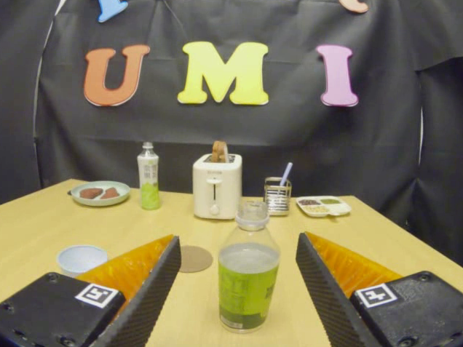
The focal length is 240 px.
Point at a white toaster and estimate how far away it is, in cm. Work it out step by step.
Position in the image: (217, 175)
Edge pixels: (193, 186), (241, 186)
Size in the image = 241 − 193 = 48 px
Real size ≈ 12.4 cm
Distance = focal length × real size / size in the image = 240 × 12.4 / 48 = 62.0 cm
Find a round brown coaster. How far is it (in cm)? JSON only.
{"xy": [194, 255], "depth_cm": 40.3}
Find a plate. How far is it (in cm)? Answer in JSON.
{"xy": [104, 185], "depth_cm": 73.2}
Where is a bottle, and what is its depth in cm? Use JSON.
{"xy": [250, 252], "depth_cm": 19.2}
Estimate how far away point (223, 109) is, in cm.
87.5
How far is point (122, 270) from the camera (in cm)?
9.0
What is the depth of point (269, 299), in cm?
20.2
